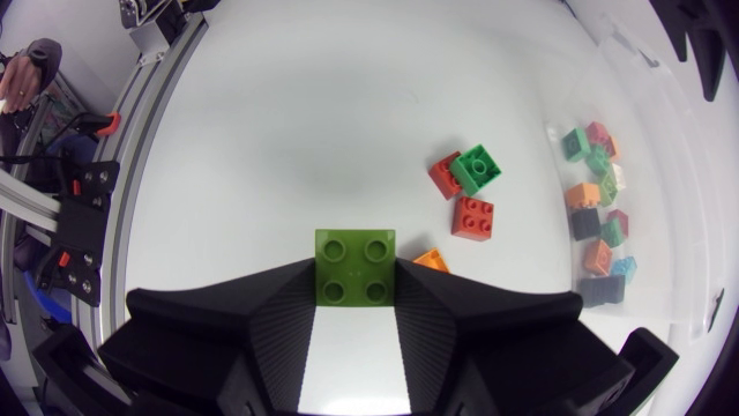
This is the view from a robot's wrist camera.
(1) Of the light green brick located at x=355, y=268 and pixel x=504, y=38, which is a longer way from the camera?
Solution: Pixel x=504, y=38
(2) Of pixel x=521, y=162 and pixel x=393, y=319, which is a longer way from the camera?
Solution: Pixel x=521, y=162
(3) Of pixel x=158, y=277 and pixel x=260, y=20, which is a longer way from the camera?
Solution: Pixel x=260, y=20
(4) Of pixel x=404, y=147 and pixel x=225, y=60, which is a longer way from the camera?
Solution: Pixel x=225, y=60
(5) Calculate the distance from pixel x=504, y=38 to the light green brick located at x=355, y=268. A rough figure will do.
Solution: 0.44 m
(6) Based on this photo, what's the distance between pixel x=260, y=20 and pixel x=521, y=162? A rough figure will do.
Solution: 0.41 m
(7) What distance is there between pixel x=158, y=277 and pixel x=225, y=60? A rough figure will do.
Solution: 0.28 m
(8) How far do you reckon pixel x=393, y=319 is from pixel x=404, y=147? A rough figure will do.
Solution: 0.16 m
